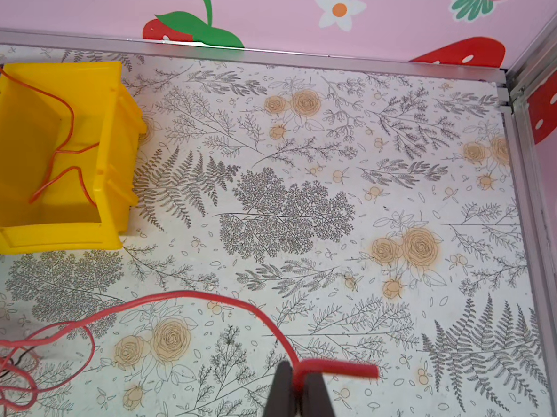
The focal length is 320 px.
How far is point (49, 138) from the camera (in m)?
0.376
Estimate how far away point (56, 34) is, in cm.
47.0
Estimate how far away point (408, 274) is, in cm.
34.5
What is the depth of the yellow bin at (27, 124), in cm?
31.5
